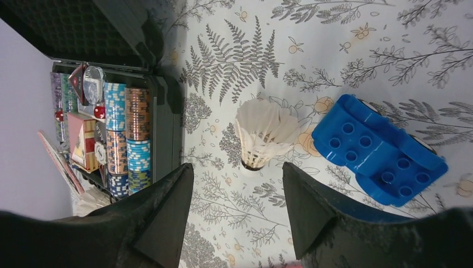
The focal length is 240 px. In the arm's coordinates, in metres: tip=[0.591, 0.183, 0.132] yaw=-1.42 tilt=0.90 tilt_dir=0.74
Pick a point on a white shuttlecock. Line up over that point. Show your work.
White shuttlecock: pixel (266, 128)
Where the gripper would land: (308, 137)
Error right in the picture: about -0.022 m
Error up in the picture: about 0.013 m
Picture right, in the arm's axes = (cos(yaw), sin(yaw)) = (cos(-1.42), sin(-1.42)) = (0.150, -0.989)
Picture up, in the arm's axes = (-sin(yaw), cos(yaw)) = (0.989, 0.150)
Move = error right * picture right + error up * picture up = -0.022 * (0.150, -0.989) + 0.013 * (0.989, 0.150) = (0.010, 0.024) m
Goal = tip + move = (0.591, 0.183) + (0.010, 0.024) = (0.601, 0.207) m
Length of the move = sqrt(0.010^2 + 0.024^2) = 0.026 m
Lined up before moving (within 0.02 m)? 0.026 >= 0.02, so no
